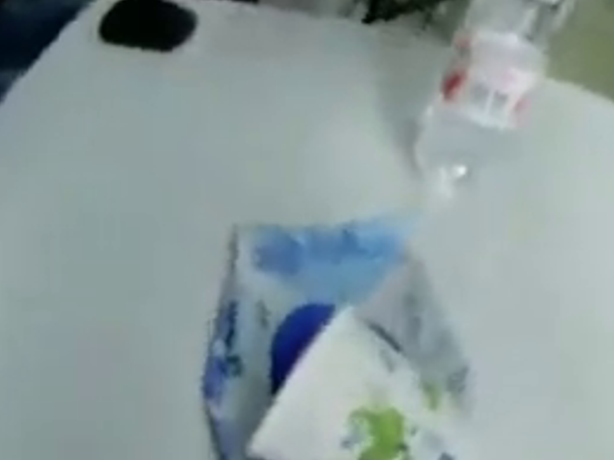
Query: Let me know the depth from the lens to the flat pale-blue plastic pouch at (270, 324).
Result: It's 259 mm away.
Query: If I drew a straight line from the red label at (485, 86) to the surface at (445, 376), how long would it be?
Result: 180 mm
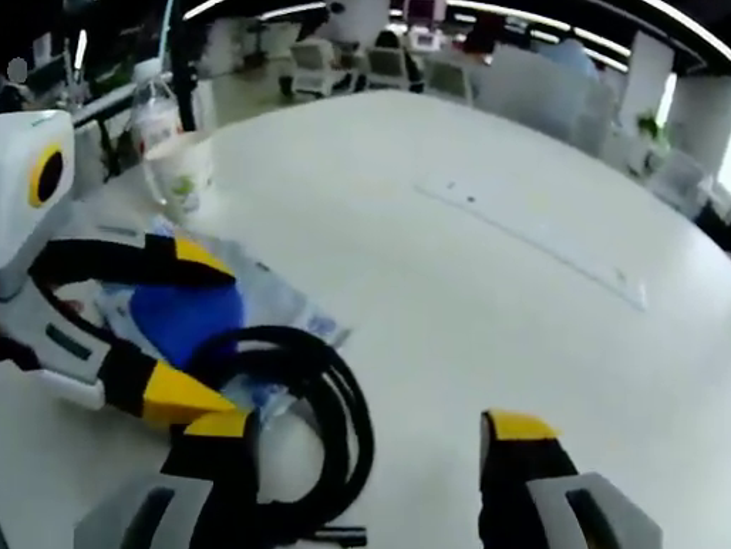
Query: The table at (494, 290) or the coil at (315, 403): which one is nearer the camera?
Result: I'd say the coil.
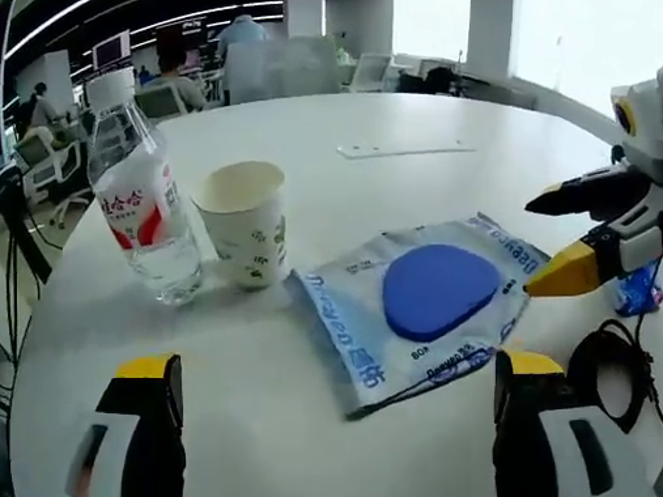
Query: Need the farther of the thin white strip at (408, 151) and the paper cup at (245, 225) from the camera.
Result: I think the thin white strip.
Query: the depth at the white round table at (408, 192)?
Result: The depth is 328 mm.
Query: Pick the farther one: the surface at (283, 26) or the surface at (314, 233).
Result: The surface at (283, 26) is deeper.
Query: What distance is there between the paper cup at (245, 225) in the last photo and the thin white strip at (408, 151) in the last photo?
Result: The distance is about 361 mm.
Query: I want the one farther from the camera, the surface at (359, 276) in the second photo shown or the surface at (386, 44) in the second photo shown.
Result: The more distant is the surface at (386, 44) in the second photo shown.
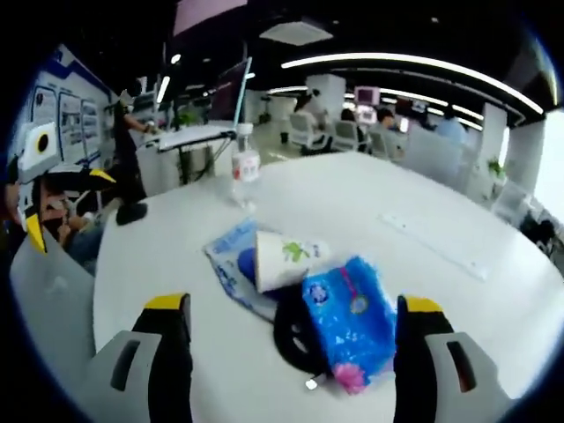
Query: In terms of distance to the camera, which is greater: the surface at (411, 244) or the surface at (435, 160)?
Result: The surface at (435, 160) sits farther back.
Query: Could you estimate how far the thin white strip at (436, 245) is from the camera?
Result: Roughly 308 mm.
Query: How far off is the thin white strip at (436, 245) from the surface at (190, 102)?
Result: About 5236 mm, straight-line.
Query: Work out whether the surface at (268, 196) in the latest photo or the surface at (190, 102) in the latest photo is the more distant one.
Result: The surface at (190, 102) in the latest photo is the more distant one.
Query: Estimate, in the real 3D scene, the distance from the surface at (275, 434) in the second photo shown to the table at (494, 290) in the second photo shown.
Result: Around 185 mm, point to point.
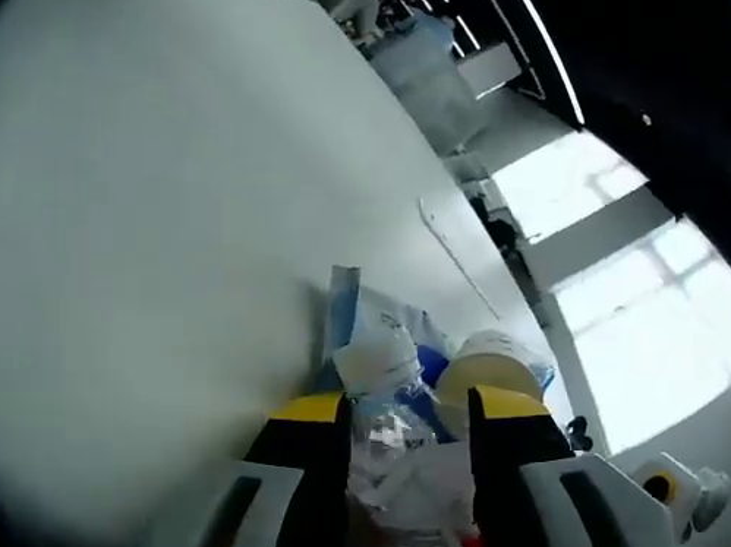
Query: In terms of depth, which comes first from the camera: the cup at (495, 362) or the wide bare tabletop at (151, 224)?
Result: The wide bare tabletop sits closer.
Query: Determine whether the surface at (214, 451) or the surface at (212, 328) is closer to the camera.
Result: I'd say the surface at (214, 451).
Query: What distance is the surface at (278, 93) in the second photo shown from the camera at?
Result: Approximately 3780 mm.
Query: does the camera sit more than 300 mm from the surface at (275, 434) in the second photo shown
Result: no
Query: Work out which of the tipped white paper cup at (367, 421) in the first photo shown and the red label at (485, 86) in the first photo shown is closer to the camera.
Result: The tipped white paper cup is closer to the camera.
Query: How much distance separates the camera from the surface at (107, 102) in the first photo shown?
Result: It's 369 mm away.
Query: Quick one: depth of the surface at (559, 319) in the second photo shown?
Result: 203 mm or so.
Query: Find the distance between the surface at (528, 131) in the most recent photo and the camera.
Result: Maybe 4161 mm.
